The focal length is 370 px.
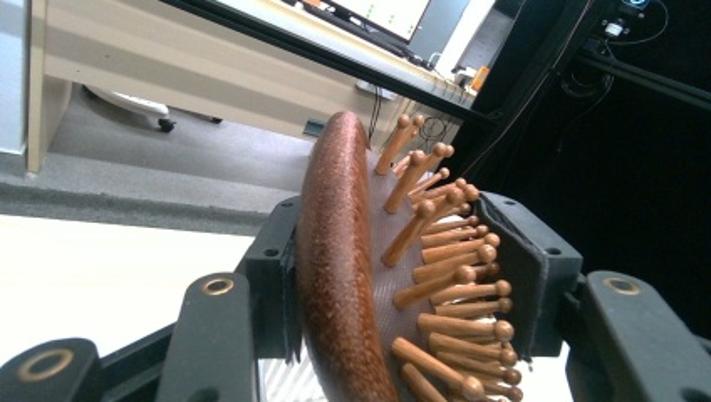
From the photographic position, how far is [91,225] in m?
0.292

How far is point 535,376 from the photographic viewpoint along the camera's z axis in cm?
35.2

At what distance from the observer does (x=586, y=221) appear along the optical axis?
1238 mm

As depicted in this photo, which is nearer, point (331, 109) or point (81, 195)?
point (81, 195)

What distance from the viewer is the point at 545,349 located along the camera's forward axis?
3.32 inches

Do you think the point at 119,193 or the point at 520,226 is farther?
the point at 119,193

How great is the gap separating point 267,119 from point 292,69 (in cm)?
20.8

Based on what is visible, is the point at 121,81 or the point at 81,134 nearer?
the point at 121,81

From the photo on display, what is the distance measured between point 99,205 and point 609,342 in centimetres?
137.0

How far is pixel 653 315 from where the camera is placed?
64mm

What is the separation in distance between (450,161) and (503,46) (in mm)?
431

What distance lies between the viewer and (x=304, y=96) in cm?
131.8

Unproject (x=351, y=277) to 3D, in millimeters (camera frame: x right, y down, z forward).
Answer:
(-1, 14, 68)

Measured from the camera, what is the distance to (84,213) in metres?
1.087

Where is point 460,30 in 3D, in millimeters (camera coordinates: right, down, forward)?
(1314, -2158, 4584)

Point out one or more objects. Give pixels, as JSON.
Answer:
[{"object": "wooden bristle pins", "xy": [453, 277]}]

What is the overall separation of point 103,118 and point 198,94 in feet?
2.062

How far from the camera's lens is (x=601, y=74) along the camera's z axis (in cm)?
119.7
